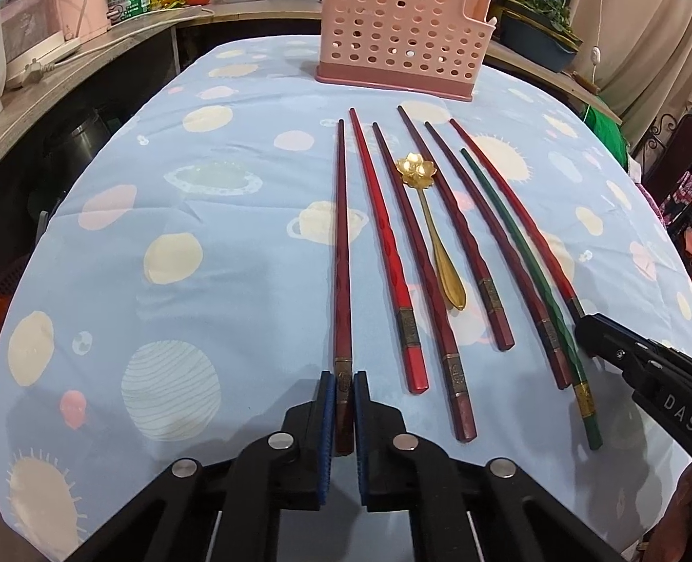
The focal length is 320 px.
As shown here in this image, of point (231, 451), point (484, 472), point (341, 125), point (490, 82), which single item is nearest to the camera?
point (484, 472)

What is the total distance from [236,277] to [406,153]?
15.7 centimetres

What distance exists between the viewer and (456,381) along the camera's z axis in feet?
0.422

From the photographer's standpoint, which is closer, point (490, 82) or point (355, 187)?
point (355, 187)

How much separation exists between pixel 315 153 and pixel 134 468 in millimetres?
216

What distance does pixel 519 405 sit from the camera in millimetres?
127

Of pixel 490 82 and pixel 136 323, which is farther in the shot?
pixel 490 82

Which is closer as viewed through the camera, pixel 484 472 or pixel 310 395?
pixel 484 472

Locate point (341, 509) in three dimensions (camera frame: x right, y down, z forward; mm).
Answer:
(-2, 87, 97)

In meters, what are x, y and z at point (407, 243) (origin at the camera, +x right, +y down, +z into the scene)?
(0.034, -0.021, 0.173)

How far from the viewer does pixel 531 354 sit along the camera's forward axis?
0.143 metres

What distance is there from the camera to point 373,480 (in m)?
0.062

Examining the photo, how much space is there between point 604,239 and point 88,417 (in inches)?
14.79

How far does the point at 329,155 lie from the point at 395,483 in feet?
0.662

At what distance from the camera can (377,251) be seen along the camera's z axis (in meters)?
0.167

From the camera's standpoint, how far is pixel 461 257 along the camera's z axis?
173 millimetres

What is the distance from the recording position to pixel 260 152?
0.676ft

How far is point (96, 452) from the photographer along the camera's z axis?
0.091 meters

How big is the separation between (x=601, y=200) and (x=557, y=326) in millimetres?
206

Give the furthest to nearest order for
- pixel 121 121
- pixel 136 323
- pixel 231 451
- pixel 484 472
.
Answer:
1. pixel 121 121
2. pixel 136 323
3. pixel 231 451
4. pixel 484 472

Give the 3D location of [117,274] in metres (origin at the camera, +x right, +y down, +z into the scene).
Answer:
(-0.126, -0.005, 0.140)

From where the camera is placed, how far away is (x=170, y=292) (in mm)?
139
